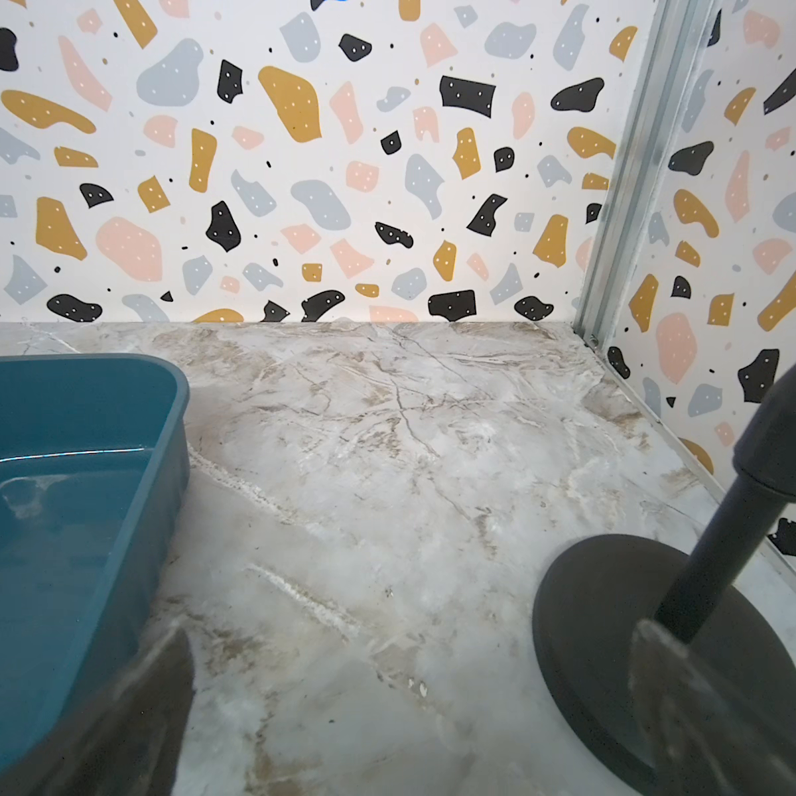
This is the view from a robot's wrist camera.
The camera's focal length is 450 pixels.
The gap between the jaw tips and the mic stand at 594,619 is about 0.15 m.
